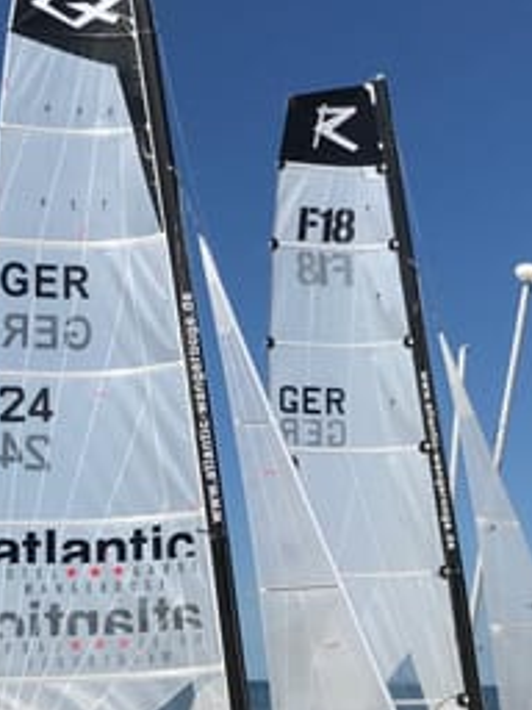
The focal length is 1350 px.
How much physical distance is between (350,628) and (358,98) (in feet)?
19.0

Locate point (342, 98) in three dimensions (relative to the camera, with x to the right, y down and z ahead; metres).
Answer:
(0.73, -2.44, 13.23)

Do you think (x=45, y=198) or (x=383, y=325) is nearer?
(x=45, y=198)

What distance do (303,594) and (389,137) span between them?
5.28m

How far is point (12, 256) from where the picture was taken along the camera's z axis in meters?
9.16

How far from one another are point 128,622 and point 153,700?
53 cm

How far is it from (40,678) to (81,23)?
445 centimetres

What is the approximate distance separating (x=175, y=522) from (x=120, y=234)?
6.59ft

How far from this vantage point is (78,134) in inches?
369

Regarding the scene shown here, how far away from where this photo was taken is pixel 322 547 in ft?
31.8

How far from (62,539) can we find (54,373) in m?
1.12

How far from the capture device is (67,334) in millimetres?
9182

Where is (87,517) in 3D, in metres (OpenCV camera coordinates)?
(-1.19, 1.08, 8.97)

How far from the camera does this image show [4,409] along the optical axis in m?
9.01

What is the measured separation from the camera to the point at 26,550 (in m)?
8.84

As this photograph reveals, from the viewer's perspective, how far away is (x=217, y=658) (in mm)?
8845

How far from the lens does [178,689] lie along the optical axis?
8777mm

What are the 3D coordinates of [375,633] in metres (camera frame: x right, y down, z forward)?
(1.00, 2.56, 12.24)

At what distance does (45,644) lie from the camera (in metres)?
8.73

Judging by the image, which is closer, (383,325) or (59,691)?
(59,691)
